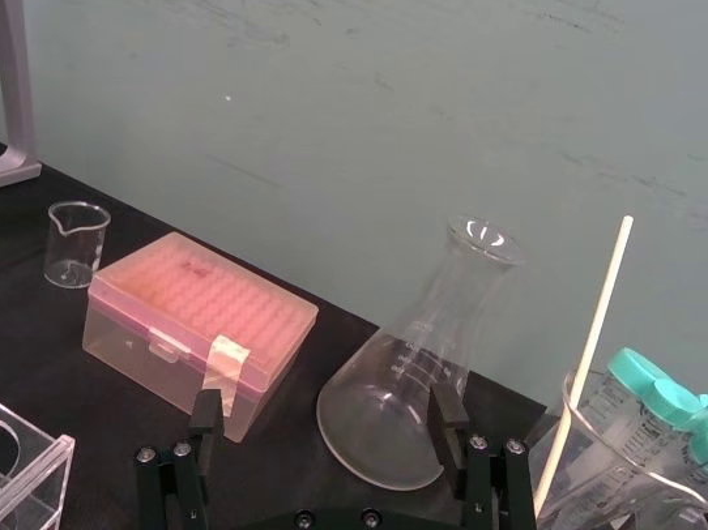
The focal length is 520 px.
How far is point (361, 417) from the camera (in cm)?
28.6
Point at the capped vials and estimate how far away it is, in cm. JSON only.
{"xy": [655, 390], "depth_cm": 24.6}
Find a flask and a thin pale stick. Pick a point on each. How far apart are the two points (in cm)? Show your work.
Flask: pixel (401, 388), depth: about 27.2 cm
Thin pale stick: pixel (591, 336), depth: about 28.0 cm
Difference across the image: about 10.9 cm
Depth difference = 28.0 - 27.2 = 0.8 cm
Distance = sqrt(difference across the image^2 + depth difference^2) = sqrt(10.9^2 + 0.8^2) = 10.9 cm
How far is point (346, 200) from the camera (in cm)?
68.3
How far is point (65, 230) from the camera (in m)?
0.34
